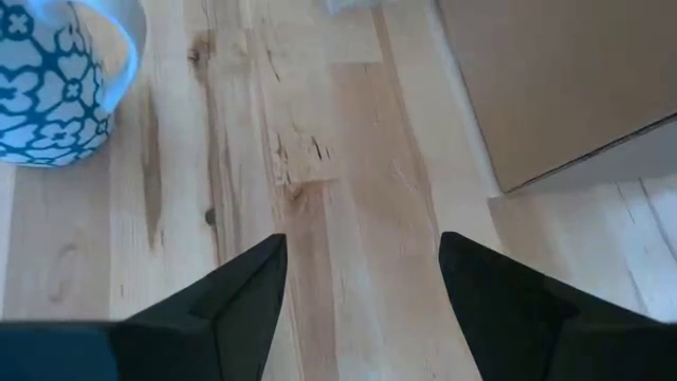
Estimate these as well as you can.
Measured only along the gripper's pointing direction, how far away from the fingertips is the mug located at (59,100)? In inches, please.
1.8 inches
Which direction, left or right, aligns the end effector with the mug located at (59,100)?
left
